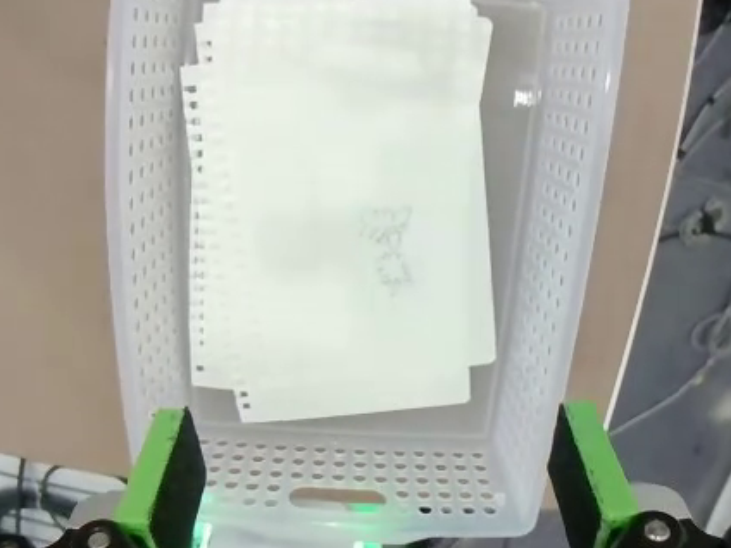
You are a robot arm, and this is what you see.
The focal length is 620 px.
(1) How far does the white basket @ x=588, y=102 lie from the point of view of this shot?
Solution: Roughly 25 centimetres.
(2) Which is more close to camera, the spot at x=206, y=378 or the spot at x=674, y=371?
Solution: The spot at x=206, y=378.
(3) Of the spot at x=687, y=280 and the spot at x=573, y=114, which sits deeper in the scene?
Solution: The spot at x=687, y=280.
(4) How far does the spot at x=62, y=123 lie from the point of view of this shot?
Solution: Roughly 32 centimetres.
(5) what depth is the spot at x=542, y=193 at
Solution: Roughly 31 centimetres.
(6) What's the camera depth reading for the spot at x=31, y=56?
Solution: Roughly 30 centimetres.
